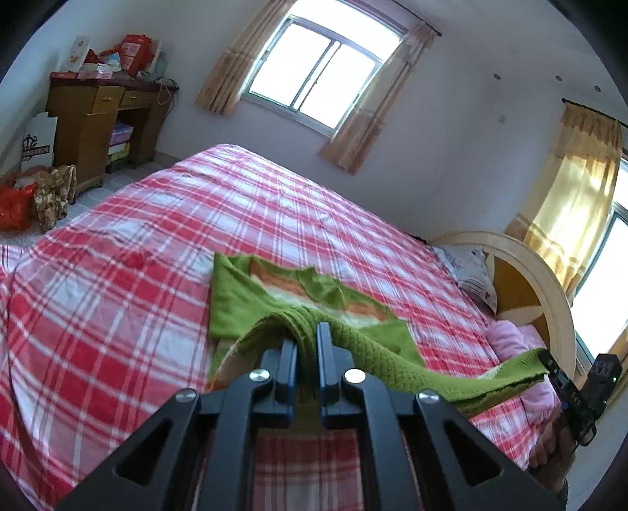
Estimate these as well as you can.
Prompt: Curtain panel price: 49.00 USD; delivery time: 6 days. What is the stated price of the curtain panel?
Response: 49.00 USD

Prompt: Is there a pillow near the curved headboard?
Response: Yes, there is.

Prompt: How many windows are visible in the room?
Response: Two windows are visible in the room.

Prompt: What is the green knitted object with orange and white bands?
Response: It is a sweater.

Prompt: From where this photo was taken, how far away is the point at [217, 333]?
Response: About 272 mm

